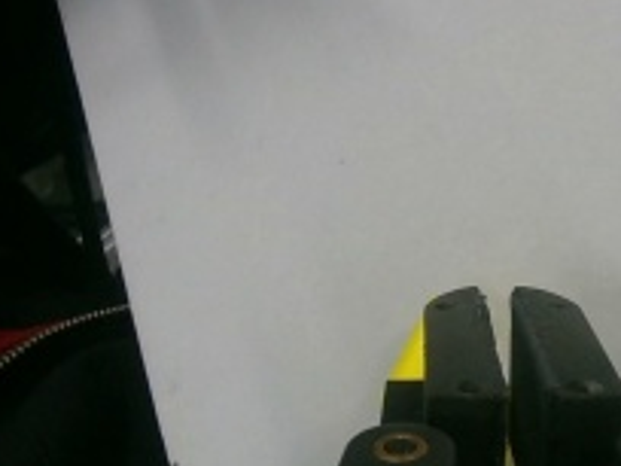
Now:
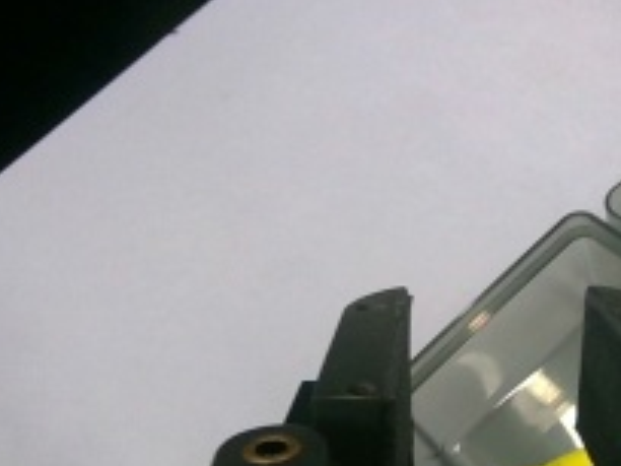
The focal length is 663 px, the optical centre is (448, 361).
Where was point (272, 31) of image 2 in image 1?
out of view
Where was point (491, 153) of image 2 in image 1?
out of view
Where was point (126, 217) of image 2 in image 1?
out of view
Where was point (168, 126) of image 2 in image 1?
out of view
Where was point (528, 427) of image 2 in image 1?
out of view
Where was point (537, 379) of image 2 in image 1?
out of view
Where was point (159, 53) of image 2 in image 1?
out of view
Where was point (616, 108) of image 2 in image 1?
out of view
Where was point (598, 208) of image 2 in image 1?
out of view
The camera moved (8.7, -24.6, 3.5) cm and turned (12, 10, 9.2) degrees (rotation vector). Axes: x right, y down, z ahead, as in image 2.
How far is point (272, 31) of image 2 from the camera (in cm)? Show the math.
Match in image 1: out of view, so can't triangulate
Estimated depth ≈ 31.5 cm
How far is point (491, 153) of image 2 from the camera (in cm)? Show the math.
Match in image 1: out of view, so can't triangulate
Estimated depth ≈ 23.5 cm
